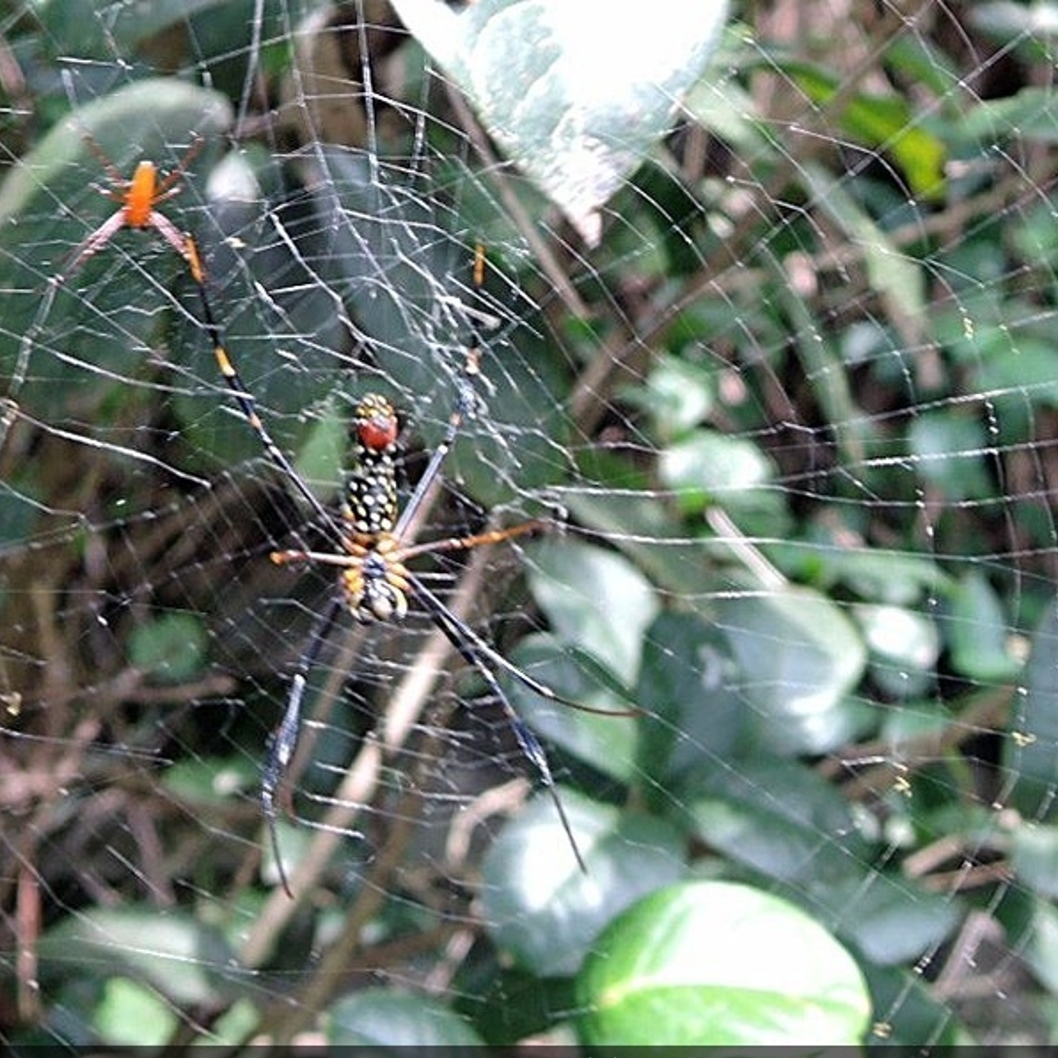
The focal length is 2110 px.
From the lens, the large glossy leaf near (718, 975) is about 390 mm away.
